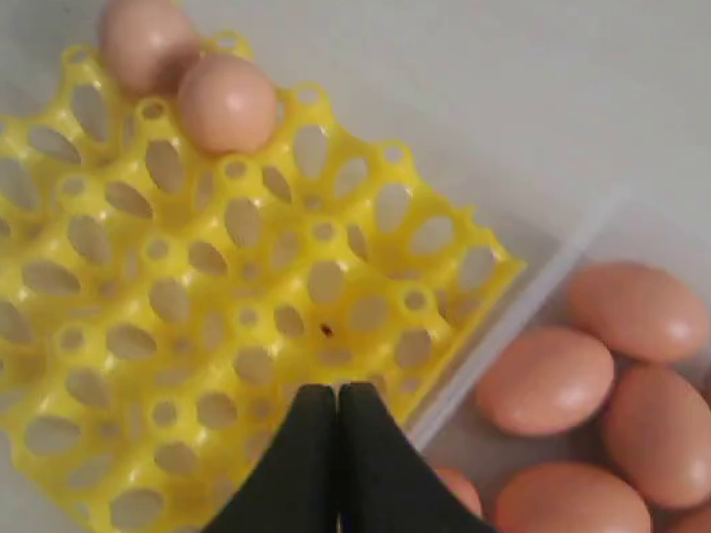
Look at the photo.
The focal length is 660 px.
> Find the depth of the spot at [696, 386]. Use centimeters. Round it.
29 cm
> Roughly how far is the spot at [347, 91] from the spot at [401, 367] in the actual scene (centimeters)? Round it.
16 cm
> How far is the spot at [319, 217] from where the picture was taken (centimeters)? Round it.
27 cm
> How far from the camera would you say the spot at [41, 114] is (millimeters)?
305 mm
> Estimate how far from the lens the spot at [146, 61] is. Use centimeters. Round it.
28 cm
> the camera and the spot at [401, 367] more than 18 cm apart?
yep
